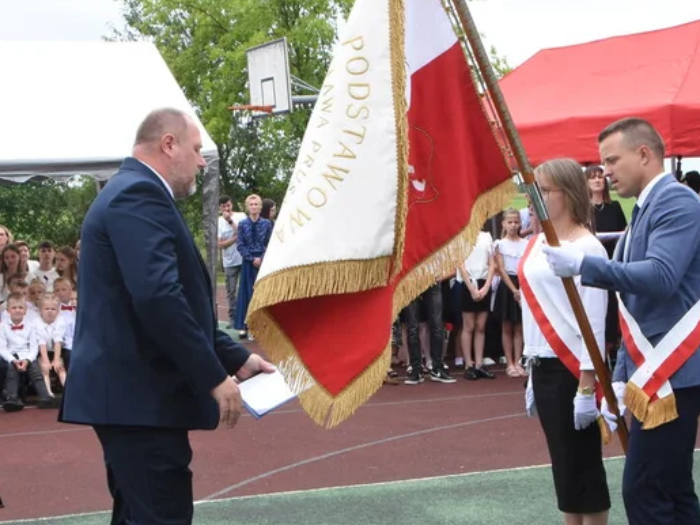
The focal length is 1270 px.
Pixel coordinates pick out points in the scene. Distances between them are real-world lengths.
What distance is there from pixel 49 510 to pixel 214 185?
626cm

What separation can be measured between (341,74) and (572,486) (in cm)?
187

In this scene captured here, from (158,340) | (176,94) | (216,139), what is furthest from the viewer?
(216,139)

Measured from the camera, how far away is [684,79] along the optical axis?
11449 millimetres

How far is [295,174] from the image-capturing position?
4402 mm

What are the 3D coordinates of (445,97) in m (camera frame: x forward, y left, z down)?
(4.53, -0.34, -0.59)

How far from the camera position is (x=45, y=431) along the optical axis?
10.1 m

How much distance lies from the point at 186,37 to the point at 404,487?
2880 centimetres

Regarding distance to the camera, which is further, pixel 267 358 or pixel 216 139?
pixel 216 139

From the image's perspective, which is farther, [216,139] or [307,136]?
[216,139]

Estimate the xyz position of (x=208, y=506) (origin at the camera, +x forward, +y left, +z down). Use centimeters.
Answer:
(712, 80, 137)

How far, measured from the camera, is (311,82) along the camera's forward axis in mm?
32340

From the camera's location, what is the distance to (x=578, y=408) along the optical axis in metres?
4.76

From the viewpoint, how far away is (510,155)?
178 inches

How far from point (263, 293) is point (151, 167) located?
56 cm

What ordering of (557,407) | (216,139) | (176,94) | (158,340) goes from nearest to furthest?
(158,340), (557,407), (176,94), (216,139)

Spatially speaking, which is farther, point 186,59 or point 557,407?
point 186,59

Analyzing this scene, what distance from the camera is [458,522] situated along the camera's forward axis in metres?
6.55

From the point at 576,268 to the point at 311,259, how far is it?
0.88m

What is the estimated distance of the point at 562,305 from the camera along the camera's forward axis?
488 centimetres

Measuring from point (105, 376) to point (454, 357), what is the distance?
961cm

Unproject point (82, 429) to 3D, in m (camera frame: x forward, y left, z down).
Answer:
(10.03, 2.13, 1.32)

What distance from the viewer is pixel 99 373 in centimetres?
405
